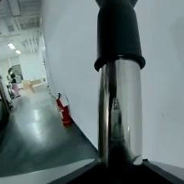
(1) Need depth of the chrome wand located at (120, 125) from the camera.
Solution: 8 cm.
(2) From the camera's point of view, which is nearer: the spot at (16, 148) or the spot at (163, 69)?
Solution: The spot at (163, 69).
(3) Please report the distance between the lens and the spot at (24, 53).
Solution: 462 cm.
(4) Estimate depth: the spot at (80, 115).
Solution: 121 cm.
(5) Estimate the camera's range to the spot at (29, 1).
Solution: 247 cm.
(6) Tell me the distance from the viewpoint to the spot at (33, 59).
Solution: 482 cm.
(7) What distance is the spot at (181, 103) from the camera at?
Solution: 24 cm.
